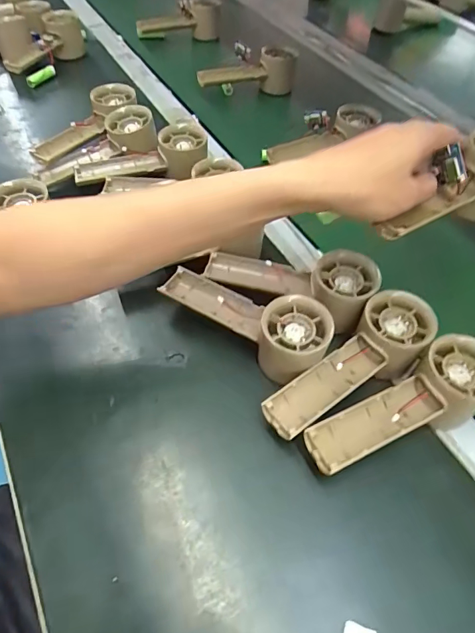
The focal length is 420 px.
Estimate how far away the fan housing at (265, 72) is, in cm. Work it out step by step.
Opposite edges: (196, 73), (295, 74)
Actual size: about 15.9 cm
Size in pixels = sqrt((295 - 196)^2 + (74 - 73)^2) = 99 px
Depth = focal length * actual size / size in pixels = 420 * 15.9 / 99 = 67.5 cm
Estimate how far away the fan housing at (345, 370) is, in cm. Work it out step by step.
Opposite edges: (280, 437), (423, 300)
Actual size: about 15.9 cm
Size in pixels = sqrt((423 - 280)^2 + (437 - 300)^2) = 198 px
Depth = focal length * actual size / size in pixels = 420 * 15.9 / 198 = 33.7 cm
